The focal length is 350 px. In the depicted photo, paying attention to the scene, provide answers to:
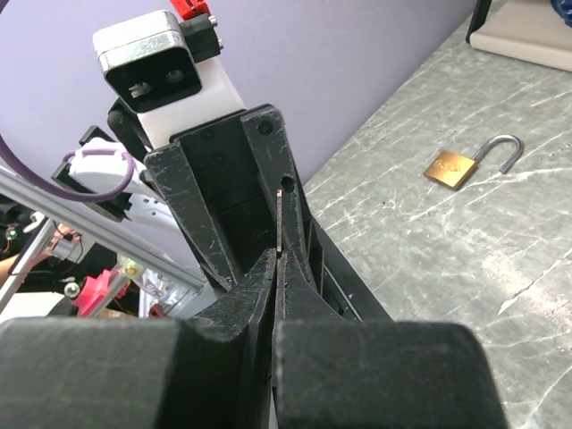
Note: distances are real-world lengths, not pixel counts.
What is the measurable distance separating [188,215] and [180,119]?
5.3 cm

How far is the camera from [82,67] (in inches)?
23.11

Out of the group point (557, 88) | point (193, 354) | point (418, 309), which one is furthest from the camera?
point (557, 88)

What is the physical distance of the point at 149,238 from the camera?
819 millimetres

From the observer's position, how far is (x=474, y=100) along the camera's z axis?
60.7 cm

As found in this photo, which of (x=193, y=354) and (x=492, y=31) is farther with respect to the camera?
(x=492, y=31)

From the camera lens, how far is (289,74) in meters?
0.73

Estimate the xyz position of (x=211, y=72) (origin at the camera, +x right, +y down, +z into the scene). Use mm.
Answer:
(-43, -75, 187)

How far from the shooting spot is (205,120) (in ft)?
0.64

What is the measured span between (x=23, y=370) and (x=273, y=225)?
18.7cm

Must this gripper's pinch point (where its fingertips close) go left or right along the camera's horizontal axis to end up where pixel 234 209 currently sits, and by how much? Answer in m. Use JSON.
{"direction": "left", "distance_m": 0.029}

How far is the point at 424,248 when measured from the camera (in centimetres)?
51.2

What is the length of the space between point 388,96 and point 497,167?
0.39 m

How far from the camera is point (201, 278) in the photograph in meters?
0.88

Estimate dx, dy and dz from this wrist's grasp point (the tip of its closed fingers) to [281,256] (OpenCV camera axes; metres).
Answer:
(0.001, -0.002, -0.014)

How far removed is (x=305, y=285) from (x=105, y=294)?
1.36 meters

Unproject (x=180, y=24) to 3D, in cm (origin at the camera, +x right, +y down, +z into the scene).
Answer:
(-5.4, -9.0, 16.7)

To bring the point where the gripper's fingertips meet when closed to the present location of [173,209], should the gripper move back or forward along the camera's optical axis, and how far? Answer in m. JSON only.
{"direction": "forward", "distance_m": 0.036}

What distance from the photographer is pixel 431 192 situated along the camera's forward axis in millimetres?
561

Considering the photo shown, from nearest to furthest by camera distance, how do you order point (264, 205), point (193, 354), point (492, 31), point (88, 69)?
point (193, 354) < point (264, 205) < point (88, 69) < point (492, 31)

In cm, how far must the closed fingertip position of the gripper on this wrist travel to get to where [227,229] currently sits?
7.1

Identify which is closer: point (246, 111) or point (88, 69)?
point (246, 111)

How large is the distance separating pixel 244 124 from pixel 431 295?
0.38 meters

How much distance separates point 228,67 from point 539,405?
2.272ft

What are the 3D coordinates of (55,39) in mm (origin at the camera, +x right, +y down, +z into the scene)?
(-379, -277, 556)

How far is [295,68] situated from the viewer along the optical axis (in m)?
0.73

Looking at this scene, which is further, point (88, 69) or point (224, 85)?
point (88, 69)
